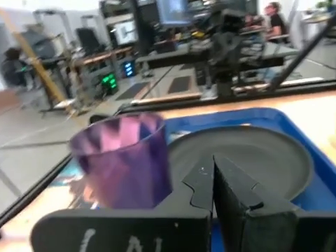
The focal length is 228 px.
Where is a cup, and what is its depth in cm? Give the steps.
Location: (122, 168)
Edges: (81, 168), (167, 157)
Span in pixels = sqrt((167 - 81)^2 + (168 - 157)^2) = 87 px
Actual span ≈ 7.7 cm
Distance = focal length * actual span / span in pixels = 228 * 7.7 / 87 = 20.2 cm
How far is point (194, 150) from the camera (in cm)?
44.8
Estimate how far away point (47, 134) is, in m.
3.549
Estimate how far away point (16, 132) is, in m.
3.874
